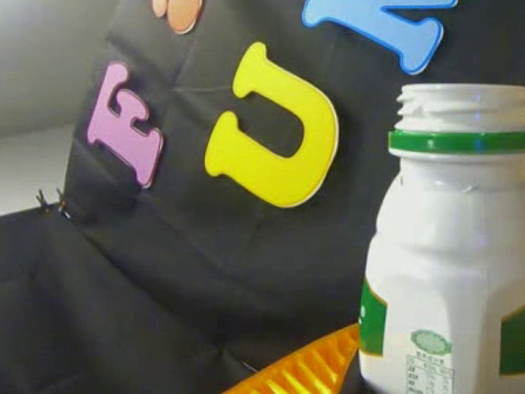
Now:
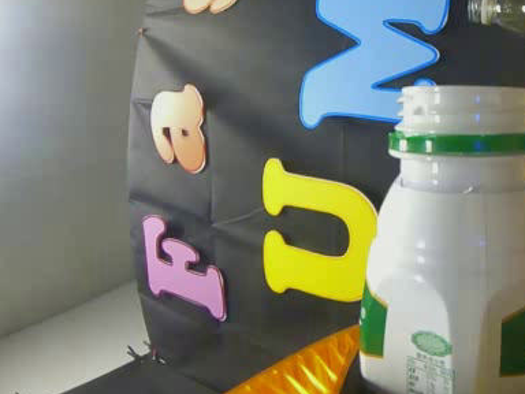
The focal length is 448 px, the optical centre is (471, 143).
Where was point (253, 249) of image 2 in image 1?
[204, 125]
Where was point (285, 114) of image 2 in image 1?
[288, 5]
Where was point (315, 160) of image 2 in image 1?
[299, 58]
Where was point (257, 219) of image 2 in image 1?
[220, 96]
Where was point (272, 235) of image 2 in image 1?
[228, 117]
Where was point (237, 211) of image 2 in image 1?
[203, 82]
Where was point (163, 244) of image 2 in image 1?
[118, 93]
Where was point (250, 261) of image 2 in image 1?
[196, 136]
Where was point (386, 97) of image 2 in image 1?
[390, 24]
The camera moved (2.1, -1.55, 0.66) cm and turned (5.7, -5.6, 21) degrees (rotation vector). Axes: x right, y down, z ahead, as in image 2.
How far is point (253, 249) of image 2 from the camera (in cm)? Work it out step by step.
In image 1: (204, 125)
Lens distortion: too large to triangulate
Estimated depth ~ 89.6 cm
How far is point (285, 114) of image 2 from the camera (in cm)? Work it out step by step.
In image 1: (288, 5)
Lens distortion: too large to triangulate
Estimated depth ~ 85.8 cm
